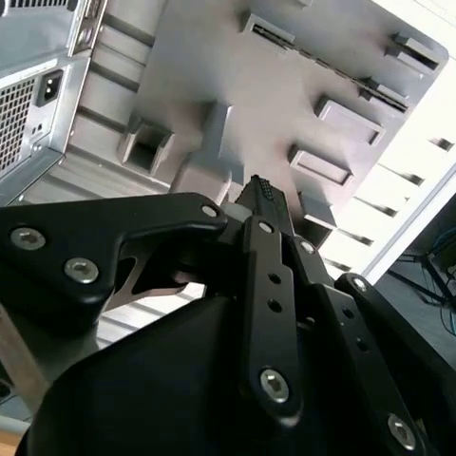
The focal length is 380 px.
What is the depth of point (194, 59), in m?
0.301
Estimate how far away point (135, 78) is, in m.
0.315
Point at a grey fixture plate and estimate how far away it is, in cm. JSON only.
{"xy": [207, 61], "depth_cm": 30.1}
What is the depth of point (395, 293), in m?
1.445
